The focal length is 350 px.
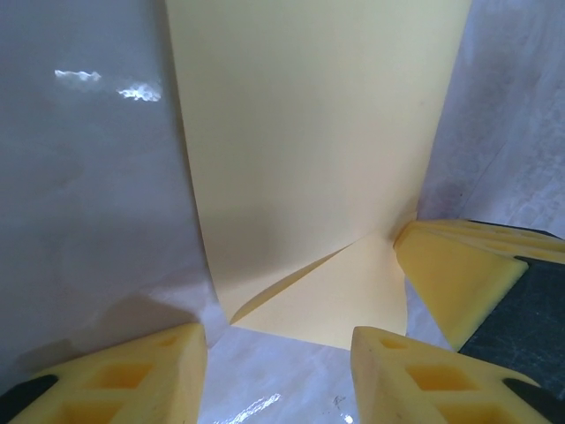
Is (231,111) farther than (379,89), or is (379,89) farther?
(379,89)

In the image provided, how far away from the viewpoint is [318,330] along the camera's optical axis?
5.26 inches

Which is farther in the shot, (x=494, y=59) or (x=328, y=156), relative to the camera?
(x=494, y=59)

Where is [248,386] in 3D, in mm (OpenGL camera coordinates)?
(-10, -58, -118)

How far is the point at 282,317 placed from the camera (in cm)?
11.5

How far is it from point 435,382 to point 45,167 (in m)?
0.085

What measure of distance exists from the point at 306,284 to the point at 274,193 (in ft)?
0.131

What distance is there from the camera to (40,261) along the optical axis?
61mm

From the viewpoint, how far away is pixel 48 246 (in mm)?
61

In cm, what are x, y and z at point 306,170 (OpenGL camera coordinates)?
(0.8, 1.2, -9.6)

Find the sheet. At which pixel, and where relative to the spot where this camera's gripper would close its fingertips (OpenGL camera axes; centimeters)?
(300,132), offset (0.5, 5.5, 0.4)

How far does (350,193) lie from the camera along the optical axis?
0.373 feet

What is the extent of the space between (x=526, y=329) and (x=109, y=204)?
10.6cm

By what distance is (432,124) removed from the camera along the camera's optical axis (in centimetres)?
13.1

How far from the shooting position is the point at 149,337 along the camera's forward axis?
3.19 inches

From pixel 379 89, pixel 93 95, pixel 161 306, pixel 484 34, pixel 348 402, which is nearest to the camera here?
pixel 93 95

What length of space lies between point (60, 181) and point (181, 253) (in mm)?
30

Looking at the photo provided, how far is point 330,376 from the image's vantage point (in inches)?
6.16
